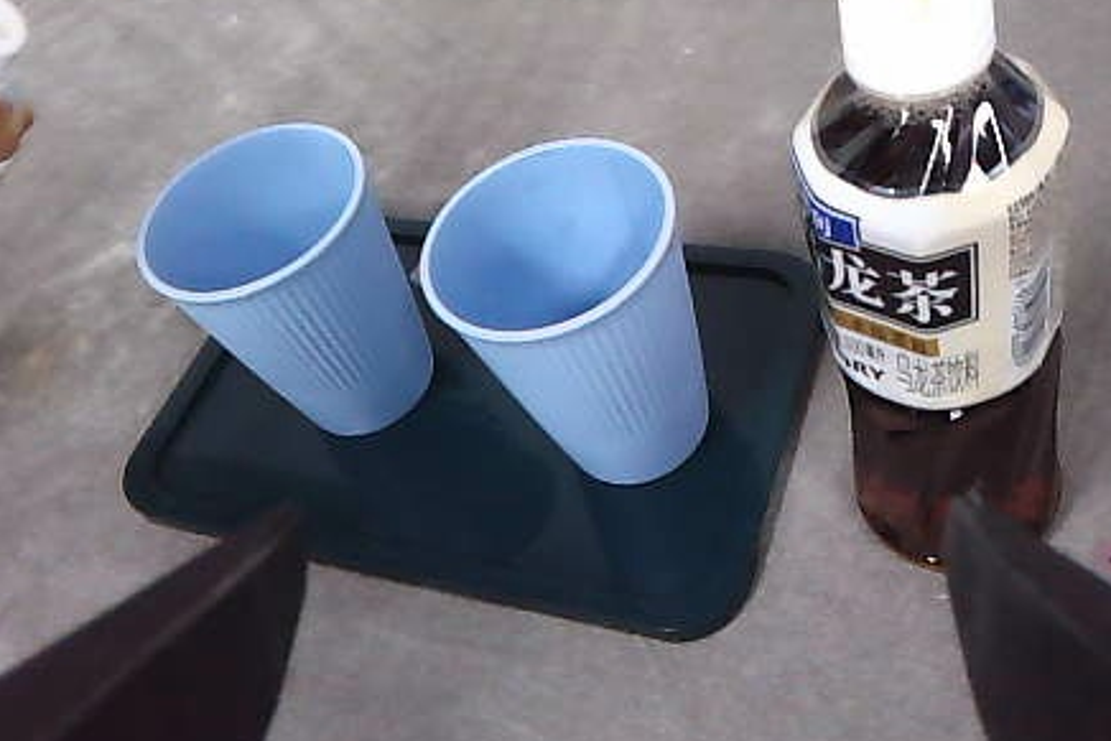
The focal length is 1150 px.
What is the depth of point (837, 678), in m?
0.352
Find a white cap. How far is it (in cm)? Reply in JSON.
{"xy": [918, 1], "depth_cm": 23.0}
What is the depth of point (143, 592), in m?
0.100
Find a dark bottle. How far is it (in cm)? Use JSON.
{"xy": [928, 146], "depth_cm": 24.3}
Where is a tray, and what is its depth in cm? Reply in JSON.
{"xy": [459, 497], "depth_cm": 42.2}
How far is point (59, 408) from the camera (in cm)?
50.9
